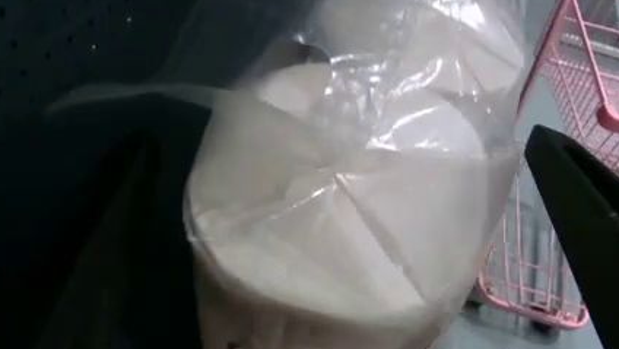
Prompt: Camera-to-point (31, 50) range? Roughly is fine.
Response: 0.36 metres

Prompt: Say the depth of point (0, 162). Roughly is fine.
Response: 0.35 metres

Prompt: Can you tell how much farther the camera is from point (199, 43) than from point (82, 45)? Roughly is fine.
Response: 0.08 metres

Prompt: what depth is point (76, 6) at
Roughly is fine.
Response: 0.38 metres

